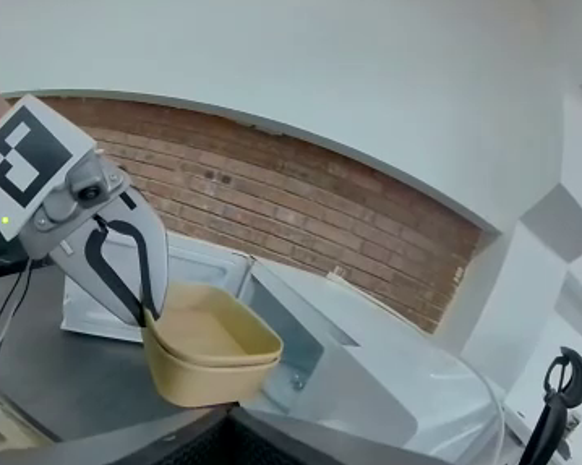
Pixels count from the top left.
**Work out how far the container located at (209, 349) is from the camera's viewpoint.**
The container located at (209, 349) sits about 22.5 cm away.

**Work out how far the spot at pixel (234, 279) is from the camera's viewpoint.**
The spot at pixel (234, 279) sits about 50.1 cm away.

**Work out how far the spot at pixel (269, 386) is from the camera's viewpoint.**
The spot at pixel (269, 386) sits about 36.1 cm away.

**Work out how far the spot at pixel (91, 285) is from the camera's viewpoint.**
The spot at pixel (91, 285) sits about 15.6 cm away.

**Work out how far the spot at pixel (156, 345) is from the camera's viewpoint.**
The spot at pixel (156, 345) sits about 15.3 cm away.

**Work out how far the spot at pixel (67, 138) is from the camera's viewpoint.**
The spot at pixel (67, 138) sits about 12.6 cm away.

